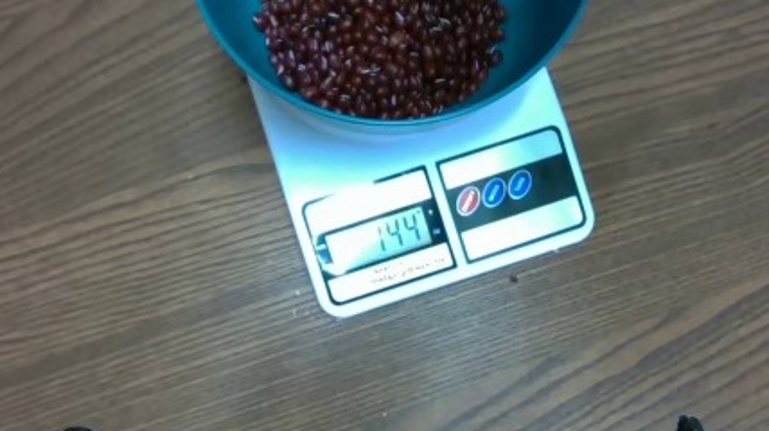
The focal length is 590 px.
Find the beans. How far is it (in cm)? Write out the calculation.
Location: (381, 22)
Edges: (260, 10), (497, 43)
Span in the image = √((497 - 260)² + (43 - 10)²) = 239 px
Real span ≈ 11.6 cm
Depth = focal length × real span / span in the image = 590 × 11.6 / 239 = 28.6 cm
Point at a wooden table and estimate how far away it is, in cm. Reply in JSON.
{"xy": [33, 255], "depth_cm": 31.6}
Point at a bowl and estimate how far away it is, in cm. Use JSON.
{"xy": [543, 13], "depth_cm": 26.8}
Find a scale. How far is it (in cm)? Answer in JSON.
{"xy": [435, 202], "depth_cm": 30.4}
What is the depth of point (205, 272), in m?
0.317
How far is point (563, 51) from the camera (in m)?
0.333
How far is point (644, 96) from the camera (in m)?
0.332
